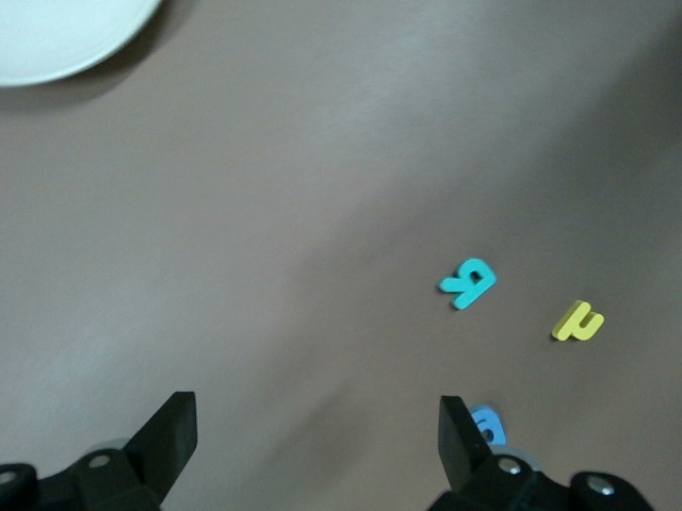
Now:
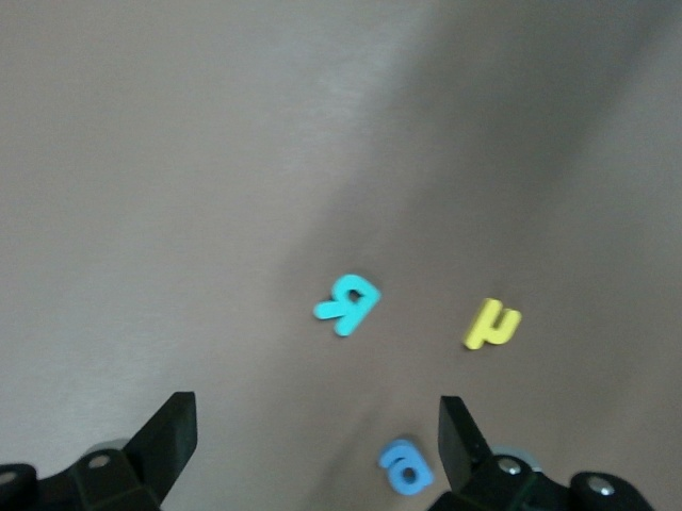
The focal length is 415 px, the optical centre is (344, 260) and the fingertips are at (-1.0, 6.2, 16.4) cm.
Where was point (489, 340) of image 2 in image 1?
[574, 335]
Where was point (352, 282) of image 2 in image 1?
[475, 265]
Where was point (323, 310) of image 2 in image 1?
[447, 284]
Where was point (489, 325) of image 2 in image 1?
[576, 322]
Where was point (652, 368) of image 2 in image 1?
out of view
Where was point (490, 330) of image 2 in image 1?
[577, 327]
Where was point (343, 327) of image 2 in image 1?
[461, 301]
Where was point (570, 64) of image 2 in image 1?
out of view
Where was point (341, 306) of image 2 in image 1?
[463, 283]
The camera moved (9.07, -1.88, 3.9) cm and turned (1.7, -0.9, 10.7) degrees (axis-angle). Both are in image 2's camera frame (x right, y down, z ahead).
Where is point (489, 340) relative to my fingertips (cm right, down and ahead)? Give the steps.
Same point in image 1: (574, 335)
Lens distortion: small
Without the rotation = (574, 335) rotated by (-1.7, 0.9, -10.7) degrees = (595, 303)
Shift in x = 595 - 489 = 106 px
Pixels from centre = 595 - 344 = 251 px
Depth = (focal length × move right - pixels from centre × move ahead) / shift = (415 × 9.07 - 251 × 3.9) / 106 = (3764.05 - 978.9) / 106 = 2785.15 / 106 = 26.3 cm
Right of the camera = (x - centre x) × depth / focal length = (489 - 344) × 26.3 / 415 = 9.2 cm
Down from the camera = (y - centre y) × depth / focal length = (340 - 260) × 26.3 / 415 = 5.1 cm
Offset = (right, down, depth) - fingertips = (9.2, 5.1, 26.3) - (-1.0, 6.2, 16.4) = (10.2, -1.1, 9.9) cm
Would closing now pinch that exact spot? no
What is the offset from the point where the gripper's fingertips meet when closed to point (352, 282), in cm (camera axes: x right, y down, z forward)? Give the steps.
Same point in image 1: (475, 265)
Lens distortion: small
Without the rotation = (475, 265) rotated by (-1.7, 0.9, -10.7) degrees = (482, 252)
Shift in x = 482 - 352 = 130 px
Pixels from centre = 482 - 344 = 138 px
Depth = (focal length × move right - pixels from centre × move ahead) / shift = (415 × 9.07 - 138 × 3.9) / 130 = (3764.05 - 538.2) / 130 = 3225.85 / 130 = 24.8 cm
Right of the camera = (x - centre x) × depth / focal length = (352 - 344) × 24.8 / 415 = 0.5 cm
Down from the camera = (y - centre y) × depth / focal length = (282 - 260) × 24.8 / 415 = 1.3 cm
Offset = (right, down, depth) - fingertips = (0.5, 1.3, 24.8) - (-1.0, 6.2, 16.4) = (1.5, -4.9, 8.4) cm
Would closing now pinch that exact spot? no
